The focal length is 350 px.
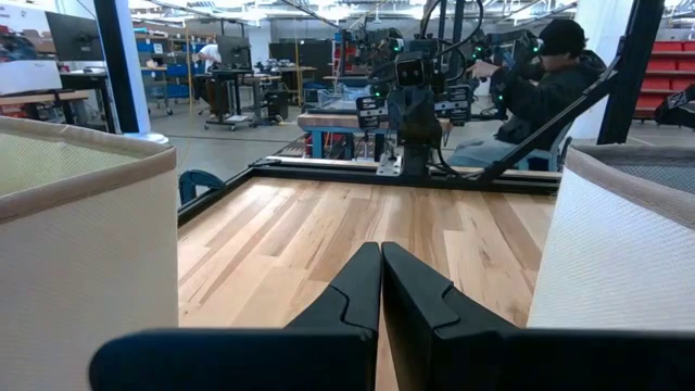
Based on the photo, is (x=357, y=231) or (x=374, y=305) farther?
(x=357, y=231)

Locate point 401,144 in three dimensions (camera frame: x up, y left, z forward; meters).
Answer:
(0.115, -0.109, 0.754)

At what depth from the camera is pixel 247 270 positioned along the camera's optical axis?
45.2 centimetres

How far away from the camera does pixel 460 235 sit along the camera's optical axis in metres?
0.552

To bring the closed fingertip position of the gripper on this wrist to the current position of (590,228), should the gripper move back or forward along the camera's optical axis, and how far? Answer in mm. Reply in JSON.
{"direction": "forward", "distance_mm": 62}

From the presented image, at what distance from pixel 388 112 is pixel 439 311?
21.40 inches

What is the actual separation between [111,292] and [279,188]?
0.608 meters

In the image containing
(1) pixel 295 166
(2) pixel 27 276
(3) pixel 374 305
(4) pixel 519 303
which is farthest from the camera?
(1) pixel 295 166

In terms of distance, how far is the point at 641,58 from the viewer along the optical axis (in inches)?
23.74

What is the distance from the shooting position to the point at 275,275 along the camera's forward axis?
17.49 inches

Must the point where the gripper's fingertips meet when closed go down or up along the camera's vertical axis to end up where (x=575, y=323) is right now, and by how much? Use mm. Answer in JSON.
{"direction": "down", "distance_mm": 47}

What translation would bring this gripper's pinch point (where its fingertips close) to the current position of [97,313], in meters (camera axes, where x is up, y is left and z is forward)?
(-0.028, 0.114, 0.034)

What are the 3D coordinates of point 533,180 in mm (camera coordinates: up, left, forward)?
(40, -409, 781)

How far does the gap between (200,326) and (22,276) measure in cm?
27.5

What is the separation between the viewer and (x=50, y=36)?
3.114 meters

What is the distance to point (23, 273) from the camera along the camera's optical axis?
10.9cm

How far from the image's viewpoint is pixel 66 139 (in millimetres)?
189

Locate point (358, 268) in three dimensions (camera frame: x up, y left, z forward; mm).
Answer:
(-17, -2, 84)

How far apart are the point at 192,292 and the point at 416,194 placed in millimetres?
462

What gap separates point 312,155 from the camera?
202.7 centimetres

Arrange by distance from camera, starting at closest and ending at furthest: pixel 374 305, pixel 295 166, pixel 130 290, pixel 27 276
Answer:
pixel 374 305 < pixel 27 276 < pixel 130 290 < pixel 295 166

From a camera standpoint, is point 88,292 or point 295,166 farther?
point 295,166

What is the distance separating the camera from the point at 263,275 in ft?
1.458

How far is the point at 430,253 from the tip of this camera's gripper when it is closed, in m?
0.404

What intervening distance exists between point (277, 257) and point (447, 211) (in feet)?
1.067

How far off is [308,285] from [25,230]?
337 millimetres
